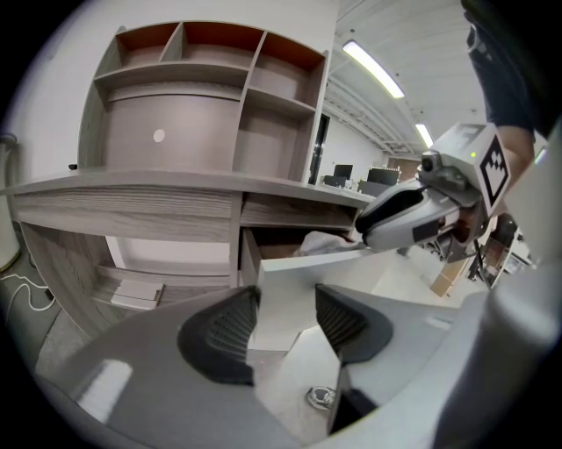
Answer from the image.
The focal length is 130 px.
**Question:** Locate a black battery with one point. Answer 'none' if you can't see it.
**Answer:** none

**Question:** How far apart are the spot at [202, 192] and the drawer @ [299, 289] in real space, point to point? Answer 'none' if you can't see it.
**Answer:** 0.5 feet

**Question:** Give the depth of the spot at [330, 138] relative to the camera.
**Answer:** 10.2 feet

